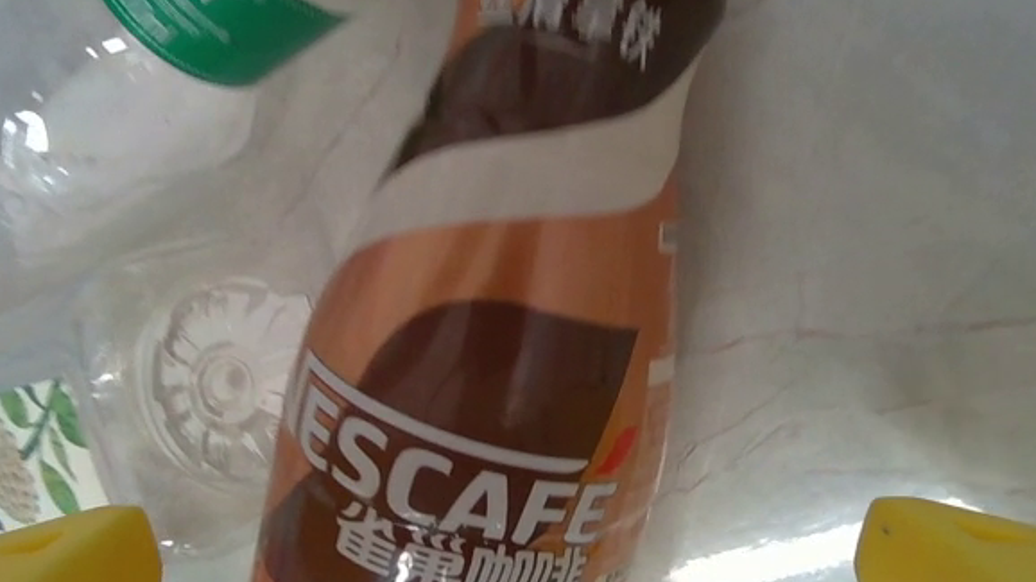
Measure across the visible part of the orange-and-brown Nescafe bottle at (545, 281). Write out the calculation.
Physical size ≈ 4.4 cm
Opposite edges: (351, 244), (672, 305)
Apparent size = √((672 - 351)² + (305 - 244)²) = 327 px
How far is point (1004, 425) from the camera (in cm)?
10.1
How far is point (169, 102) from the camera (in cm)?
12.4
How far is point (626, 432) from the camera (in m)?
0.090
